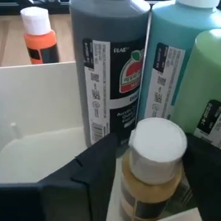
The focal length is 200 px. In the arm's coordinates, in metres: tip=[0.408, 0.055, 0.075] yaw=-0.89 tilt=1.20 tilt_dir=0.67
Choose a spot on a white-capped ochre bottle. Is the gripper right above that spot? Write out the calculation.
White-capped ochre bottle: pixel (156, 161)
Spot straight below the gripper: (153, 142)
Error right in the image: about -0.001 m
Error up in the image: about -0.021 m
Image right, in the arm's axes = (cos(yaw), sin(yaw)) = (cos(-0.89), sin(-0.89)) = (0.629, -0.777)
Image up, in the arm's axes = (-sin(yaw), cos(yaw)) = (0.777, 0.629)
Move = error right * image right + error up * image up = -0.001 * (0.629, -0.777) + (-0.021) * (0.777, 0.629) = (-0.017, -0.012) m
New position = tip + move = (0.408, 0.055) + (-0.017, -0.012) = (0.391, 0.043) m
Length of the move = sqrt((-0.017)^2 + (-0.012)^2) = 0.021 m
Lined up (within 0.02 m)? 0.021 >= 0.02, so no
